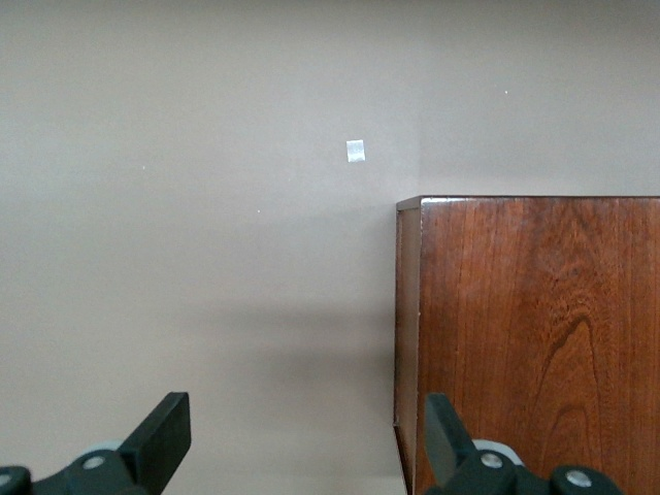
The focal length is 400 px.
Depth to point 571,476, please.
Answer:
It's 3.7 in away.
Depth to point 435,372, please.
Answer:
It's 14.9 in away.
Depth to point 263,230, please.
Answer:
It's 22.7 in away.
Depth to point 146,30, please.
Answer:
It's 21.9 in away.
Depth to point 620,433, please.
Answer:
It's 15.0 in away.
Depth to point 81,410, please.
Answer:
It's 23.9 in away.
